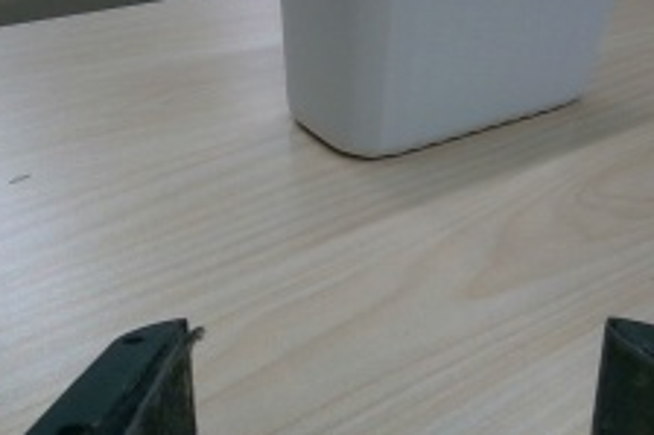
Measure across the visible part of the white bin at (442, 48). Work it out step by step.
Physical size: about 14.1 cm
Edge pixels: (287, 59), (594, 59)
Apparent size = 594 - 287 = 307 px
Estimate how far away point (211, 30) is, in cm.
38.7
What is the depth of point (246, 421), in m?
0.156
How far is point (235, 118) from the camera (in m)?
0.291
